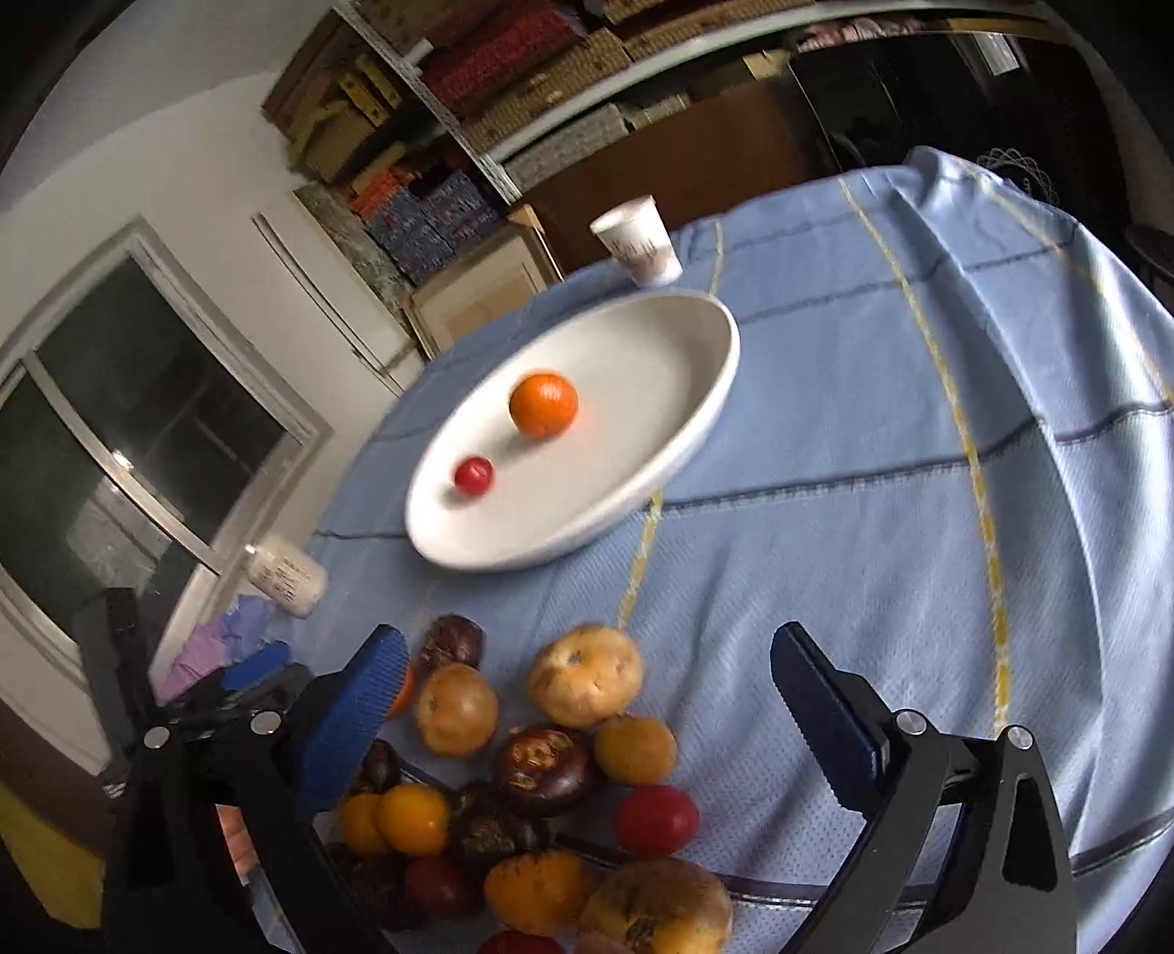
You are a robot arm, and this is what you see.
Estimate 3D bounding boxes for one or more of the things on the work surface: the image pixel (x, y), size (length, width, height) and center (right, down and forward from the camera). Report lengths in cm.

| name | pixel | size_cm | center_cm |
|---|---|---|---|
| dark brown chestnut | [544, 770] | [3.5, 3.4, 3.0] | [-1.1, 11.0, 14.2] |
| brown potato | [588, 676] | [4.1, 3.1, 3.0] | [0.5, 7.9, 16.1] |

